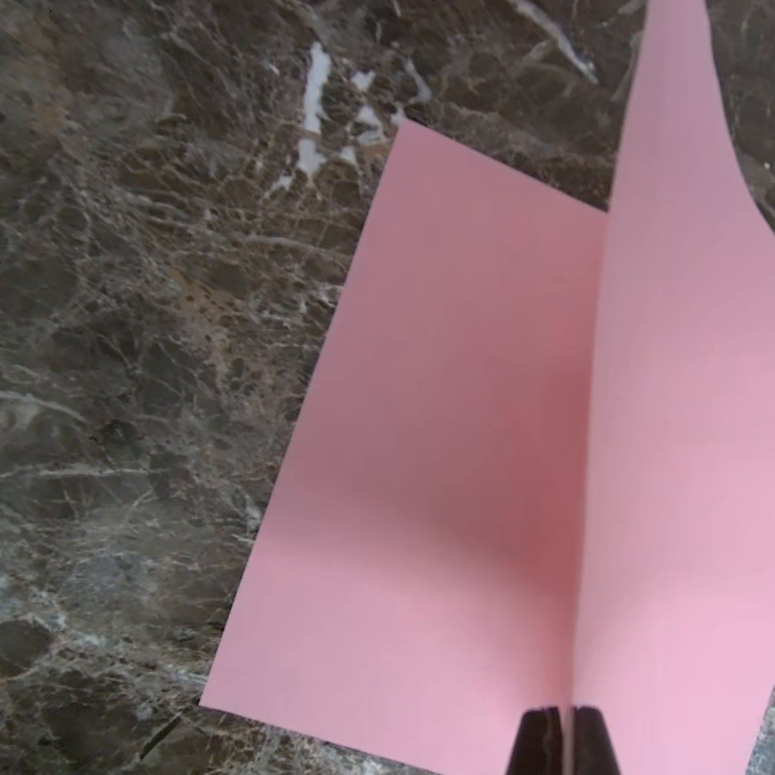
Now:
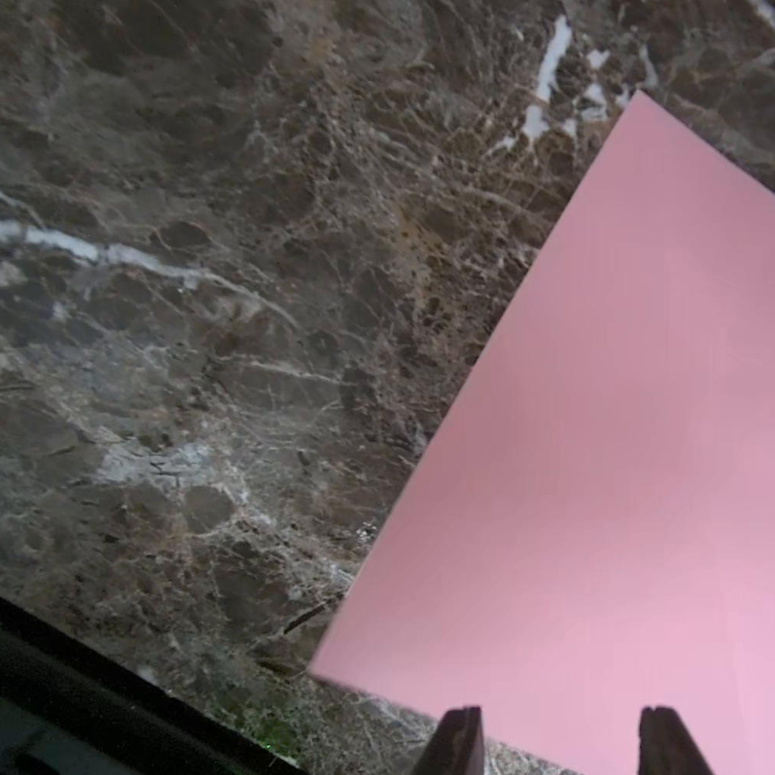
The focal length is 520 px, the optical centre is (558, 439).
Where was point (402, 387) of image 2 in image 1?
[220, 461]
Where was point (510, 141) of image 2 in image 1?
[287, 180]
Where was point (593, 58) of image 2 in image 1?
[359, 80]
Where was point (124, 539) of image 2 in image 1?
out of view
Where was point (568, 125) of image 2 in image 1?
[346, 153]
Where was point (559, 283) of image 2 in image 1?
[370, 317]
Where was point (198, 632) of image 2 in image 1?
out of view
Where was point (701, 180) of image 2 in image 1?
[496, 184]
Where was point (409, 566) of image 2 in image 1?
[268, 649]
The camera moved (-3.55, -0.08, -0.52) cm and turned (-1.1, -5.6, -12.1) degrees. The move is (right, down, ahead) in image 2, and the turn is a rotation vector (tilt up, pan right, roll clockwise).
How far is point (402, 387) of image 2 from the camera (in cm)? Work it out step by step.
Same point in image 1: (220, 461)
Lens distortion: small
Corrected for the turn = (220, 461) rotated by (1.1, 5.6, 12.1) degrees = (291, 388)
Disparity in x = 291 - 402 = -111 px
Pixels from centre = 291 - 558 = -267 px
Depth = (focal length · move right - pixels from centre · move ahead) / disparity = (520 · (-3.55) - (-267) · (-0.52)) / (-111) = (-1846 - 138.84) / (-111) = -1984.84 / (-111) = 17.9 cm
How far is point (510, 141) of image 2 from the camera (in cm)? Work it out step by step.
Same point in image 1: (287, 180)
Lens distortion: small, but non-square pixels can throw off triangulation
Depth ≈ 17.6 cm
